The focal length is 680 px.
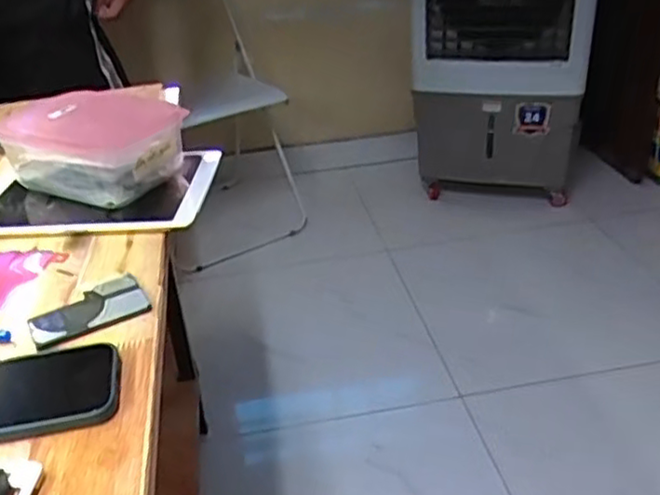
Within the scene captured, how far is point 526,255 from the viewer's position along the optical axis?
1.639 metres

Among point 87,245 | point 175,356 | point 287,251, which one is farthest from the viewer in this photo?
point 287,251

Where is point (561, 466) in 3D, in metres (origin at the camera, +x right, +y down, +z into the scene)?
(0.406, 0.385, 1.218)

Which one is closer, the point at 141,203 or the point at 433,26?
the point at 141,203

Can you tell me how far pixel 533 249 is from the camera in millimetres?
1639

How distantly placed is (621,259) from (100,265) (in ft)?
4.481

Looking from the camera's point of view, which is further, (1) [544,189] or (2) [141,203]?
(1) [544,189]

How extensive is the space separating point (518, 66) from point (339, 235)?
0.633 metres

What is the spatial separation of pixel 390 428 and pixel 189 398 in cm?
37.6

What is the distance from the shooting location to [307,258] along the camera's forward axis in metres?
1.719

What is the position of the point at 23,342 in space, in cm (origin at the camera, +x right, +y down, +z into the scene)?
(-22.4, 7.0, 48.8)

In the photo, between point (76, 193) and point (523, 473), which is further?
point (523, 473)

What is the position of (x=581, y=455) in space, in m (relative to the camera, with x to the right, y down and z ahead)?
(0.442, 0.367, 1.225)

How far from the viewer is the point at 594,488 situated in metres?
1.197

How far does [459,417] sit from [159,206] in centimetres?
80.4

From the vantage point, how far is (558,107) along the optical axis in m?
1.496

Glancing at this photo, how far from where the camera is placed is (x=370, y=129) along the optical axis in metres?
1.808

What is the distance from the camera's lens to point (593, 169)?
1722 mm

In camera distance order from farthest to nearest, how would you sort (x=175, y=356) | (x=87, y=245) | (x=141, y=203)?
(x=175, y=356) → (x=141, y=203) → (x=87, y=245)

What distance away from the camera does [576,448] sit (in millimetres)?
1237

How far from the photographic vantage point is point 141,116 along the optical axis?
0.673 metres

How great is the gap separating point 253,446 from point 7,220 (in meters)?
0.702

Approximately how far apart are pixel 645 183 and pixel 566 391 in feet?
2.229
